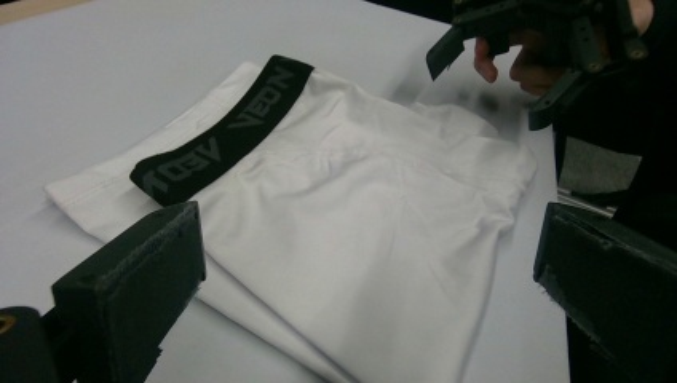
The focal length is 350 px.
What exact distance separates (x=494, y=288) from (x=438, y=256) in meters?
0.035

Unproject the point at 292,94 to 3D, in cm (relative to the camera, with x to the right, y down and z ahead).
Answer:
(-3.6, -7.6, 27.3)

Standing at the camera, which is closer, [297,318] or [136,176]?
[297,318]

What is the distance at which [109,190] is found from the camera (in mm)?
197

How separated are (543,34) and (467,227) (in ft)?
0.554

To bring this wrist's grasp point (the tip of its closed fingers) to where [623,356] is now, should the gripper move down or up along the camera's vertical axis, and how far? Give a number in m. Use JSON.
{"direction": "down", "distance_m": 0.024}

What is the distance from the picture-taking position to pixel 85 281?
0.177 ft

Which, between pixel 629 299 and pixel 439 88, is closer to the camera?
pixel 629 299

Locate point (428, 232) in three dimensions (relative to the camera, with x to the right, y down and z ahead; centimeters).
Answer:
(5.7, 2.5, 21.8)

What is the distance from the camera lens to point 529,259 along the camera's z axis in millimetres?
215

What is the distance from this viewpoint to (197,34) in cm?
35.4

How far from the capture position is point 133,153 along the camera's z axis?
0.718 feet

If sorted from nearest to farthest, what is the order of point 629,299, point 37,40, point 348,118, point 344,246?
point 629,299, point 344,246, point 348,118, point 37,40

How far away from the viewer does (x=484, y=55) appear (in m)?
0.302

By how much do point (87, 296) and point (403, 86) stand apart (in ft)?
1.078

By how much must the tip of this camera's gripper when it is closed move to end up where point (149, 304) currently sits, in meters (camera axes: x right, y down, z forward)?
(-0.045, 0.014, -0.048)

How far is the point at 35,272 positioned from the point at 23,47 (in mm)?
245

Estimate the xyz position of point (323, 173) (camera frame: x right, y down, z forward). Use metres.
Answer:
(-0.010, -0.013, 0.233)

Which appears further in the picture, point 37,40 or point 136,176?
point 37,40

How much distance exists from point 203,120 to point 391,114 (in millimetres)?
142

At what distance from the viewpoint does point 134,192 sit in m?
0.200

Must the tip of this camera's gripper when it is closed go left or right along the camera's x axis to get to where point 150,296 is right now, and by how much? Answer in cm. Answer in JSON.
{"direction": "left", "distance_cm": 4.5}

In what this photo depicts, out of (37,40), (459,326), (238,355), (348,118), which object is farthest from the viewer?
(37,40)

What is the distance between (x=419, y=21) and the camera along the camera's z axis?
472 millimetres

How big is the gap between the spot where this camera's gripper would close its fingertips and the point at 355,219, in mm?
103

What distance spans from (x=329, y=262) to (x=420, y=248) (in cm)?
5.7

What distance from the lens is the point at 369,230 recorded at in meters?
0.212
